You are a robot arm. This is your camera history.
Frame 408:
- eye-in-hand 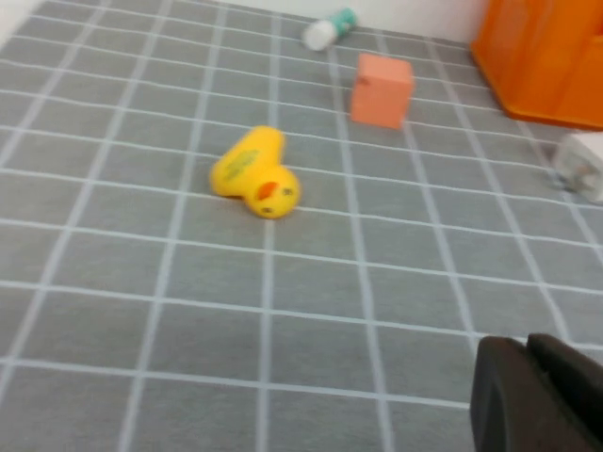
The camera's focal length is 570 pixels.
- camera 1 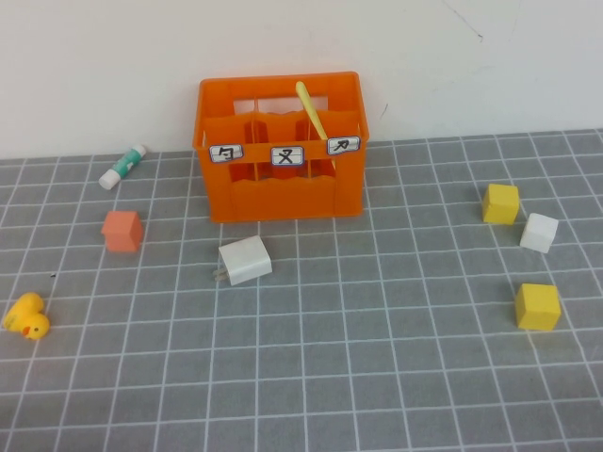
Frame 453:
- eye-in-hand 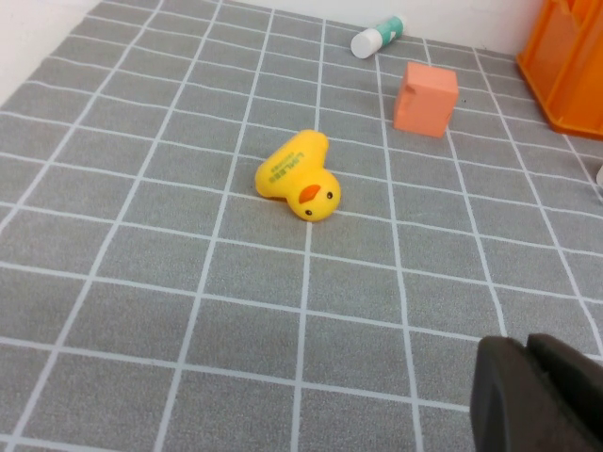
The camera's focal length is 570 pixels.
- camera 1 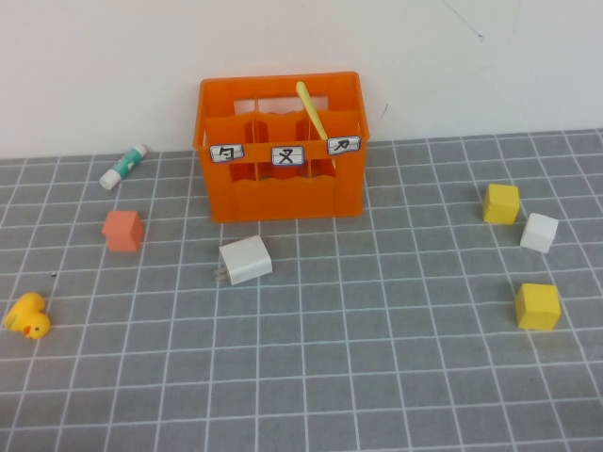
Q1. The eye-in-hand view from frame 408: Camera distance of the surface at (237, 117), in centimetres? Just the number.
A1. 38.1

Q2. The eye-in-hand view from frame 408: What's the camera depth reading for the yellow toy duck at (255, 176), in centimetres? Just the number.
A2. 28.8

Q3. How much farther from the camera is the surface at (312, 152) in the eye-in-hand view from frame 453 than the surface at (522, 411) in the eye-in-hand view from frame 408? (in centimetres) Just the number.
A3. 21.2

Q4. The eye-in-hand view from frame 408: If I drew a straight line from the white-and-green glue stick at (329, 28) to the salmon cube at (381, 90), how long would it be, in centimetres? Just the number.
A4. 12.5

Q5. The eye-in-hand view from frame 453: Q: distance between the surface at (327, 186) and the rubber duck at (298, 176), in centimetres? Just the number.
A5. 1.6

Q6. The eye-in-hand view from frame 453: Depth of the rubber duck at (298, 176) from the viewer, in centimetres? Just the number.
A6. 29.2

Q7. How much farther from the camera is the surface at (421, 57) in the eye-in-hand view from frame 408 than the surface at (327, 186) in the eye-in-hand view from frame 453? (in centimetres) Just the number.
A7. 21.2

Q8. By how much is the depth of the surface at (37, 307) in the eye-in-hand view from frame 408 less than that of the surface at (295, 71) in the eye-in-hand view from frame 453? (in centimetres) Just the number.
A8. 20.8

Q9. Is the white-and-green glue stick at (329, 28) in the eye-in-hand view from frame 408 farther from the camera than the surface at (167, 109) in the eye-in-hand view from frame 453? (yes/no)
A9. yes

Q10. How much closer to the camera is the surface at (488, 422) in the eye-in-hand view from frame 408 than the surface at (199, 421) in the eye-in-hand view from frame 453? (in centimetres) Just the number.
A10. 11.0

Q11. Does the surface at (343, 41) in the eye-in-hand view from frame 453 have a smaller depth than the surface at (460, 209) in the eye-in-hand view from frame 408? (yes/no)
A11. no

